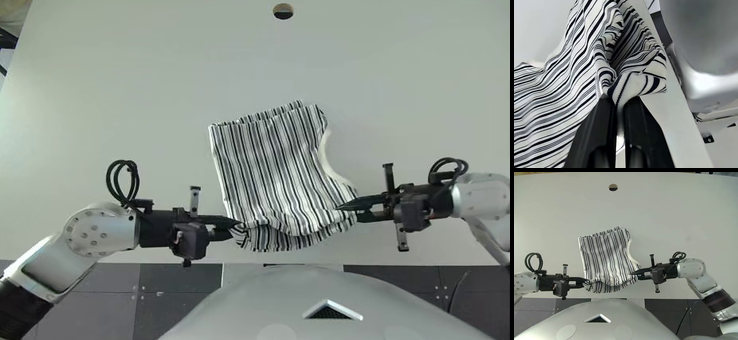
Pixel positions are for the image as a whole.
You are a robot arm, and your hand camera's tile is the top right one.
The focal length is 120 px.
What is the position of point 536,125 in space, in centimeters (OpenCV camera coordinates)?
(-13.8, 6.4, 18.2)

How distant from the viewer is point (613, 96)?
68 millimetres

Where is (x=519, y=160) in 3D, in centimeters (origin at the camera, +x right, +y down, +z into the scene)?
(-15.5, 11.1, 16.9)

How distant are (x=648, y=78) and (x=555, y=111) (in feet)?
0.58

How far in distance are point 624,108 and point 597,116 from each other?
15 millimetres

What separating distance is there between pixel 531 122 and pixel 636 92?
20.3 centimetres

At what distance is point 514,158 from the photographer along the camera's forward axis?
171mm

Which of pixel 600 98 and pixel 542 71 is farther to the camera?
pixel 542 71

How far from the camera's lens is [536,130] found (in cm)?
17.8

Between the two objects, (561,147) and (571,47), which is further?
(571,47)

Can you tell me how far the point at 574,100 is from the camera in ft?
0.60

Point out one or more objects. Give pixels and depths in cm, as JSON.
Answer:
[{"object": "T-shirt", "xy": [627, 86], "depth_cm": 6.8}]

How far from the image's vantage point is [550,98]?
20.3 cm

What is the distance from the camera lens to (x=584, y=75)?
182mm

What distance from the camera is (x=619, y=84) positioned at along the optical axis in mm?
68

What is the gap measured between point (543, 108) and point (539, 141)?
52 mm

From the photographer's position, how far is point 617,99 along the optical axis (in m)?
0.07

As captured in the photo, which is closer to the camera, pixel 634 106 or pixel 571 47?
pixel 634 106
